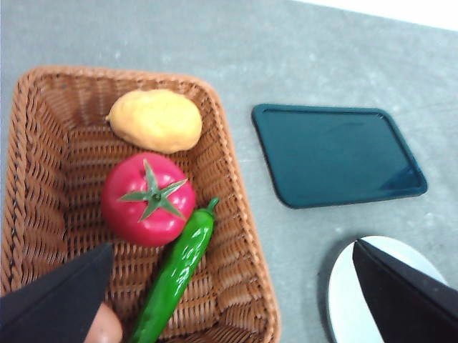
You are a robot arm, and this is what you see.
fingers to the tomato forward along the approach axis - 5.3 inches.
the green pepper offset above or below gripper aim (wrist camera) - Down by 4.4 inches.
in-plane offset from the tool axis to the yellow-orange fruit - Left by 3.1 inches / up by 0.3 inches.
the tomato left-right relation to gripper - Left.
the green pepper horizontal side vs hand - Left.
